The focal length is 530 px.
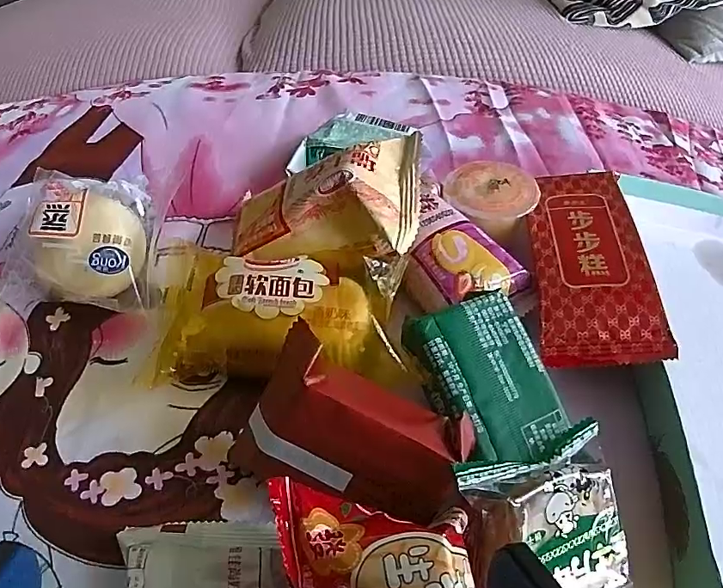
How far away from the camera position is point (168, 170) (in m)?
0.304

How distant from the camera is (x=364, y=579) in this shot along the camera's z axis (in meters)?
0.121

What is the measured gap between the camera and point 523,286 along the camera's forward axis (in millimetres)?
232

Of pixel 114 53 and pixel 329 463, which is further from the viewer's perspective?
pixel 114 53

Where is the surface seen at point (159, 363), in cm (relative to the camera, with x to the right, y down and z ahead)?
(-8.0, 2.7, 19.9)

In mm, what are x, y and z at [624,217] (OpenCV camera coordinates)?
(129, -42, 235)

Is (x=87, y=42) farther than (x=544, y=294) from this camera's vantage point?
Yes

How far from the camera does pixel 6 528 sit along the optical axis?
15.8cm

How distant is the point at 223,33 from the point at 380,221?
1.582 ft

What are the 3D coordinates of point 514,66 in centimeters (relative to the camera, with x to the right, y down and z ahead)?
(15.1, -21.9, 45.7)

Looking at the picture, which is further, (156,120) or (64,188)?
(156,120)

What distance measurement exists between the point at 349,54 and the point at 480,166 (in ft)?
0.856

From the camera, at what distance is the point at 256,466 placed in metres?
0.169

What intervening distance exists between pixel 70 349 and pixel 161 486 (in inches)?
3.51

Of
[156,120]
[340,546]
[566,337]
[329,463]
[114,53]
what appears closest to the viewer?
[340,546]

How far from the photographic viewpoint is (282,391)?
0.553 feet

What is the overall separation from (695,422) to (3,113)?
1.844 ft

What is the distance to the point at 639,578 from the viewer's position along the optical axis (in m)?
0.163

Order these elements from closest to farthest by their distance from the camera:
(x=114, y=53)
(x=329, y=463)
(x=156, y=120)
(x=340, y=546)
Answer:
(x=340, y=546) → (x=329, y=463) → (x=156, y=120) → (x=114, y=53)

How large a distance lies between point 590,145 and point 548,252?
180 mm

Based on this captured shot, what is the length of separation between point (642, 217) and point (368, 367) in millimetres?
215

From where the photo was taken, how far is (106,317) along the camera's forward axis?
234 mm

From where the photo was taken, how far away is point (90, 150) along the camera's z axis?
0.321 m
